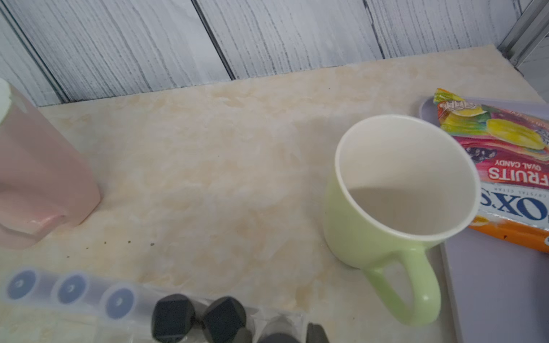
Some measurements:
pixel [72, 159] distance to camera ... 21.0 cm
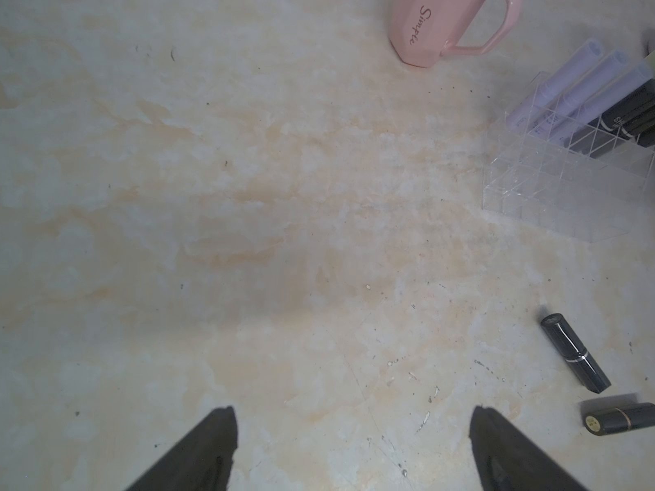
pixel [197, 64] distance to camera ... 26.1 cm
